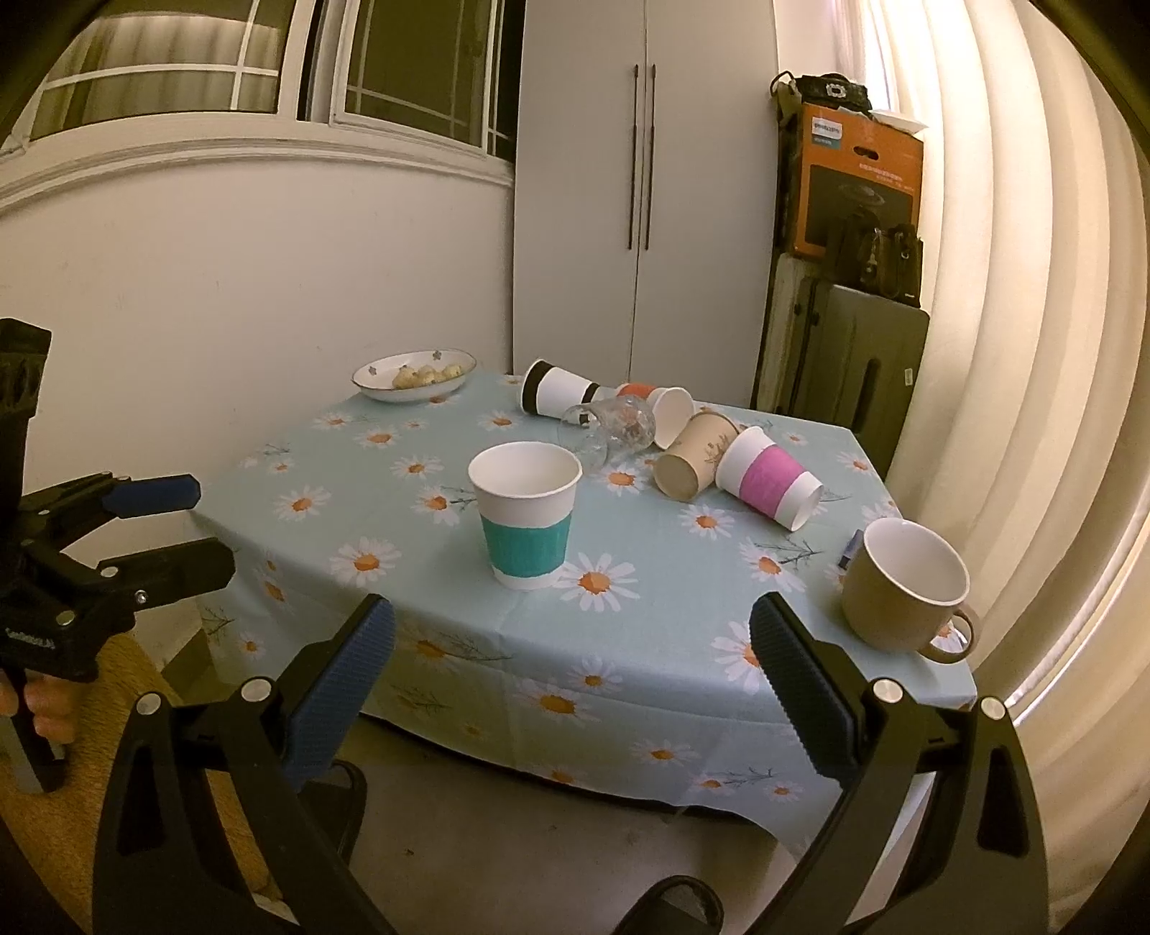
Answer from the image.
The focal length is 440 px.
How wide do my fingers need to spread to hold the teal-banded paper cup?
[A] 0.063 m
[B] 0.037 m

A

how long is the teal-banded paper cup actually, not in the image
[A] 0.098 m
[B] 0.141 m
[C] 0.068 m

A

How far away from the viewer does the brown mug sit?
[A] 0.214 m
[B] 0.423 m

A

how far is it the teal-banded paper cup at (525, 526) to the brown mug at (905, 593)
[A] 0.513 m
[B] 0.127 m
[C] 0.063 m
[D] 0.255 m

D

